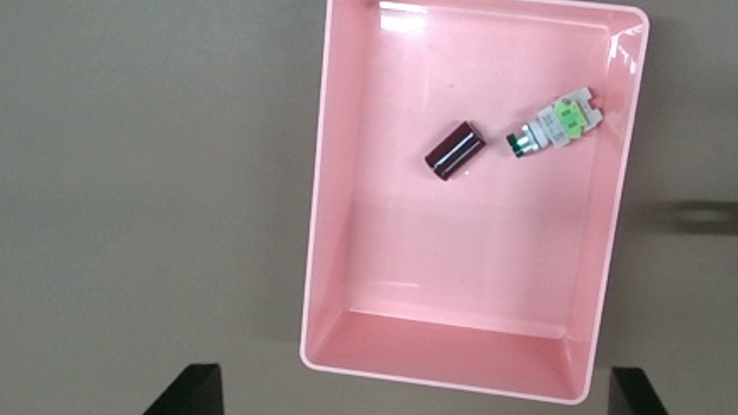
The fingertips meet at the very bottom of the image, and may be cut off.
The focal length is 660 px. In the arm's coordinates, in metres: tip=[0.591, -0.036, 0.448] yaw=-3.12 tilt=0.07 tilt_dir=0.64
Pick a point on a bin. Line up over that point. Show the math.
Bin: at (342, 170)
Spot straight below the gripper: (475, 161)
Error right in the image: about -0.116 m
Error up in the image: about 0.000 m
Image right, in the arm's axes = (cos(yaw), sin(yaw)) = (cos(-3.12), sin(-3.12)) = (-1.000, -0.022)
Image up, in the arm's axes = (-sin(yaw), cos(yaw)) = (0.022, -1.000)
Move = error right * image right + error up * image up = -0.116 * (-1.000, -0.022) + 0.000 * (0.022, -1.000) = (0.116, 0.003) m
Goal = tip + move = (0.591, -0.036) + (0.116, 0.003) = (0.707, -0.033) m
Distance to move = sqrt(0.116^2 + 0.003^2) = 0.116 m
Lined up already (within 0.02 m)? 0.116 >= 0.02, so no
